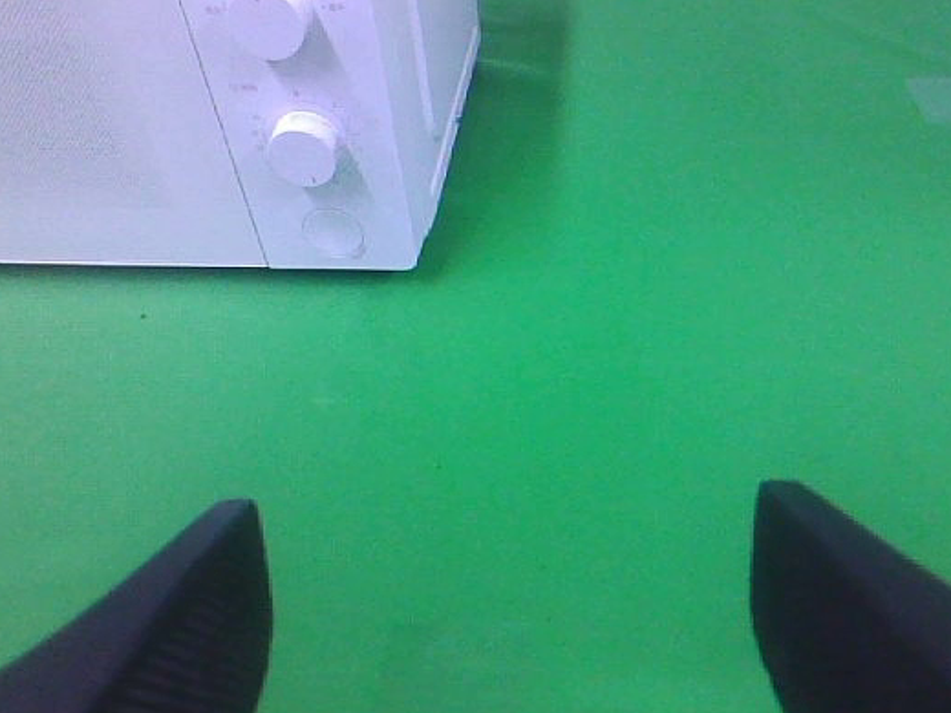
Check whether the round button at pixel (269, 6) lies right of the TCP. Answer yes or no. Answer: No
Depth to the round button at pixel (269, 6), please. Answer: 0.413m
Quick check: fingertips to the microwave at pixel (176, 88), along the approach axis, how far? Answer: 0.382m
Should the TCP slide left or right to align with the microwave at pixel (176, 88)? Answer: Left
